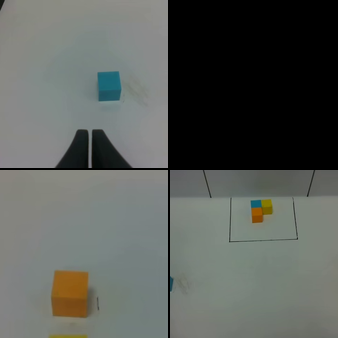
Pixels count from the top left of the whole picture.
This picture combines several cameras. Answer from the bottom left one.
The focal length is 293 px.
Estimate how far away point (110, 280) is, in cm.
41.5
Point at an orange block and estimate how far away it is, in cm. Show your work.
Location: (69, 292)
Opposite edges: (69, 316), (70, 271)
Span in the image = √((70 − 69)² + (316 − 271)²) = 45 px
Actual span ≈ 5.7 cm
Depth = focal length × actual span / span in the image = 293 × 5.7 / 45 = 37.1 cm
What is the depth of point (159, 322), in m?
0.383
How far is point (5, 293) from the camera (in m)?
0.387
